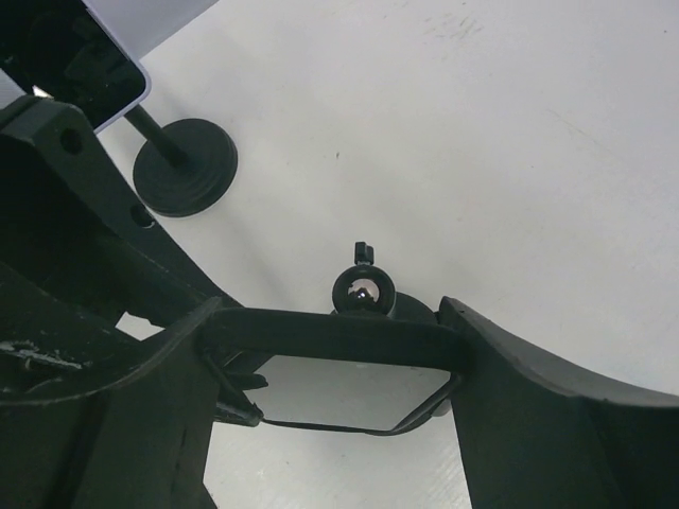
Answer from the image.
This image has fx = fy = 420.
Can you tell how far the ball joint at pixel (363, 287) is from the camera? 17.5 cm or so.
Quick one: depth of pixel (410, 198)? Roughly 37.8 cm from the viewpoint.
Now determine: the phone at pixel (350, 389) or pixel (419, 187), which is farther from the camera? I'd go with pixel (419, 187).
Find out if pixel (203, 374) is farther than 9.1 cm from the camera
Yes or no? yes
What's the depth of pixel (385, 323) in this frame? Around 10.6 cm.
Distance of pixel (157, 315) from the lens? Roughly 17.8 cm from the viewpoint.
